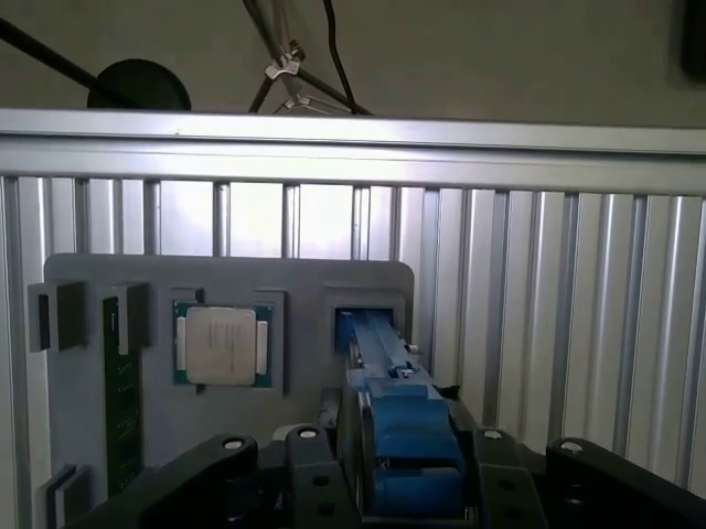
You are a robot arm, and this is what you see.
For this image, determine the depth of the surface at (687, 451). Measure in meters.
0.257 m.

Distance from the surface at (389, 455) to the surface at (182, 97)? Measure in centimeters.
109.1 cm.

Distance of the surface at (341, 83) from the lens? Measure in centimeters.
99.2 cm.

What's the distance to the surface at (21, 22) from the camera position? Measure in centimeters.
101.7 cm.

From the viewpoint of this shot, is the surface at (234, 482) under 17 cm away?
Yes.

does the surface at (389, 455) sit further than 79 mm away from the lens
Yes.

